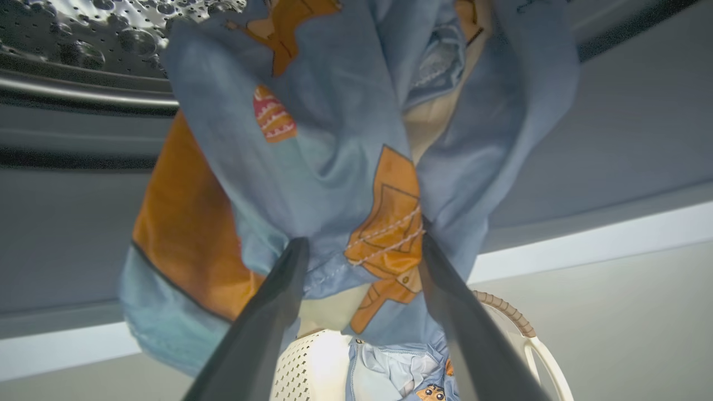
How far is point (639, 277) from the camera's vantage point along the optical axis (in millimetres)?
429

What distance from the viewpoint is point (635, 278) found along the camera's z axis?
0.43 m

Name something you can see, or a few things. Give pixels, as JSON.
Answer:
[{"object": "light blue clothes", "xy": [333, 140]}, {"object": "steel drum", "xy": [84, 33]}]

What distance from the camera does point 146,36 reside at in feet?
0.67
